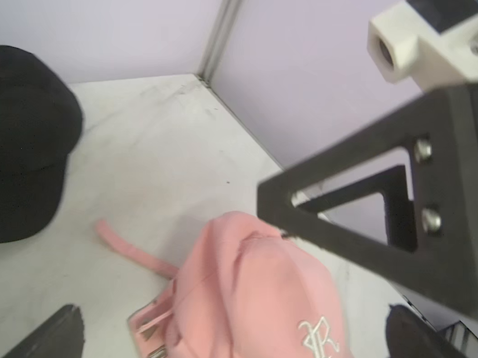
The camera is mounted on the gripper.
Operator: How do I reposition the tool tip sideways and up or down so it's aimed at the pink LA cap, in inches? Number only. Count right and up as positive.
Robot: (0.1, -7.4)
Operator: Side offset from my fingertips to the pink strap at (122,247), in inches? Number only. Use signs: + is right.
Robot: -5.8
Operator: Would the hand remain short of the pink LA cap following a 10 inches forward move along its axis?
Robot: No
